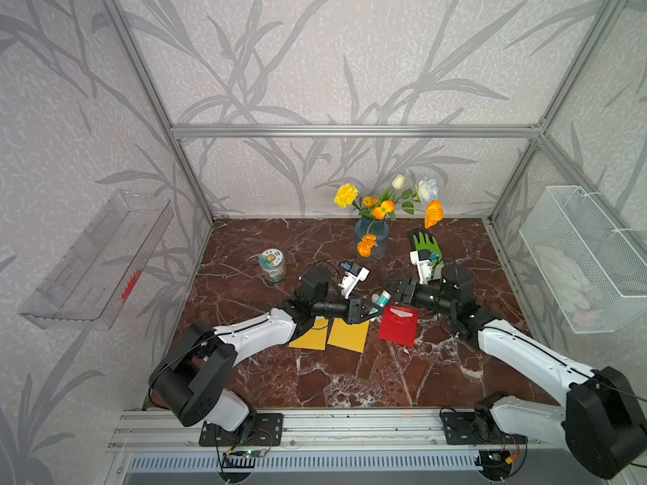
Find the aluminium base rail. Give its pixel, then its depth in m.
(127, 429), 0.762 m
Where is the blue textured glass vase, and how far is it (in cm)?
(379, 228), 101.4 cm
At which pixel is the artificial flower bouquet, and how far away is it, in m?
(426, 198), 0.832 m
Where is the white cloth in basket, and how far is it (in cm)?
(564, 277), 78.3 cm
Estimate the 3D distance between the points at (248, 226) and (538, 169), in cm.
108.2
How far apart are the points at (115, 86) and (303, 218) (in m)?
0.71
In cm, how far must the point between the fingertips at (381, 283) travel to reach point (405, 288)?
9.6
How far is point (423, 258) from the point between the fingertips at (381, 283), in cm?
12.7
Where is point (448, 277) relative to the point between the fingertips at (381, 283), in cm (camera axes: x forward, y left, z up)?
-15.4, -12.0, 3.6
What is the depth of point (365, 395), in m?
0.81
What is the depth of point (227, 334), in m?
0.49
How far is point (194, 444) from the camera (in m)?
0.73
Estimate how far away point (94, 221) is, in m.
0.69
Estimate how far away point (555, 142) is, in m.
0.93
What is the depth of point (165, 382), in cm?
45.0
